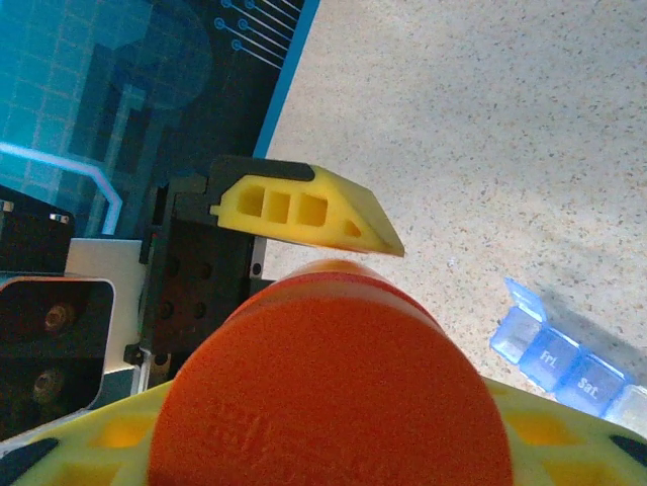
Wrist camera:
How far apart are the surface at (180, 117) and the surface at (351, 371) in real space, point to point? 74.0 centimetres
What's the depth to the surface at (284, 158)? 67.3 centimetres
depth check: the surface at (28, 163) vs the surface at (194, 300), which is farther the surface at (28, 163)
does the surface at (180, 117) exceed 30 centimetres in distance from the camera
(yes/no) yes
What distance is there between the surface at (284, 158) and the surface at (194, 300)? 53.6 centimetres
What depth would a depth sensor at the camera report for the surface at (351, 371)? 5.6 centimetres
